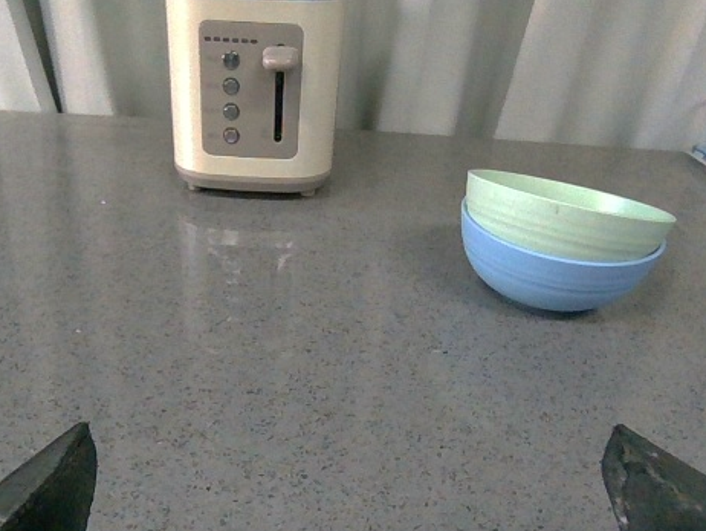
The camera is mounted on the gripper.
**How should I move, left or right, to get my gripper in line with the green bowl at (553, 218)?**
right

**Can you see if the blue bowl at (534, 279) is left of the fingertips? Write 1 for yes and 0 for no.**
0

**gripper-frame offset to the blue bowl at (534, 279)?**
14.7 cm to the right, 10.0 cm down, 26.4 cm forward

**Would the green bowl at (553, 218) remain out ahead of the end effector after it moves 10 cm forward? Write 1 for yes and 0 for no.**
1

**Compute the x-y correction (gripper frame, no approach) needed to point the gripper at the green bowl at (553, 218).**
14.9 cm to the right, 5.9 cm down

